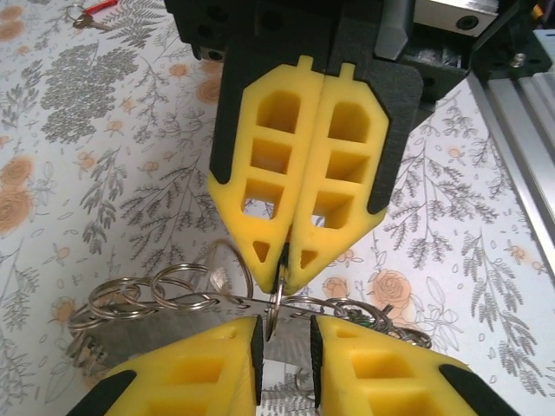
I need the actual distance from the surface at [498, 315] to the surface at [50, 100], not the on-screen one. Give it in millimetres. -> It comes to 454 mm.
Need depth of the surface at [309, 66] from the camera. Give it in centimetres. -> That's 8.8 cm.
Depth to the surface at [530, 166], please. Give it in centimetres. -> That's 28.2 cm.
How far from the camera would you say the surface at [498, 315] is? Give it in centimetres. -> Somewhere near 22.6 cm.
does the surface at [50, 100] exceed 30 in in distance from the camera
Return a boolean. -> false
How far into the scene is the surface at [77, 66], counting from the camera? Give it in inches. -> The depth is 15.1 in.
